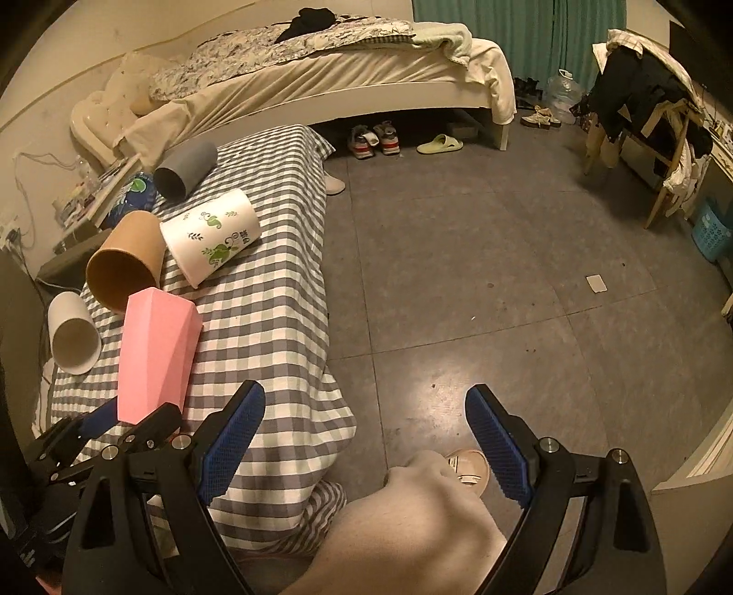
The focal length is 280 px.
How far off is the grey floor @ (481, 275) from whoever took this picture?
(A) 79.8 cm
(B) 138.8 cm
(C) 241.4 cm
A
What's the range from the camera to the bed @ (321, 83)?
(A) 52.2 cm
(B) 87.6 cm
B
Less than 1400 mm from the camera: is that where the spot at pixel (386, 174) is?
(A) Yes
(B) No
A
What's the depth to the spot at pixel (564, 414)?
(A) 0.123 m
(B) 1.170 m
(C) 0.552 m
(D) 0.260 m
C
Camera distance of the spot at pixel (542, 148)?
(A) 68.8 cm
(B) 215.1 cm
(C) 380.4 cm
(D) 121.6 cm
D
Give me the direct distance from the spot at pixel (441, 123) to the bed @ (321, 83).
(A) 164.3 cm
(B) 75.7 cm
B
